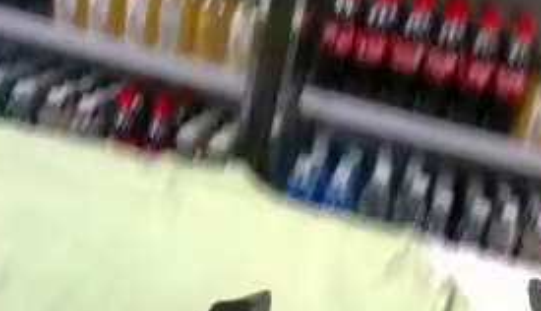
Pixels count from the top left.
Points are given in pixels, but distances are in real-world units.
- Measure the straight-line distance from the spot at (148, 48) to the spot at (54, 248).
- Close to 87.9 cm.
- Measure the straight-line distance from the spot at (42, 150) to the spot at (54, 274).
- Close to 16.0 cm.
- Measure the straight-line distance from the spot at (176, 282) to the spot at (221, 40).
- Close to 87.5 cm.
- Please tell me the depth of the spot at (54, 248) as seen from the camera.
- It's about 42.5 cm away.
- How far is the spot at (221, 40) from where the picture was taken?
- It's roughly 123.8 cm from the lens.
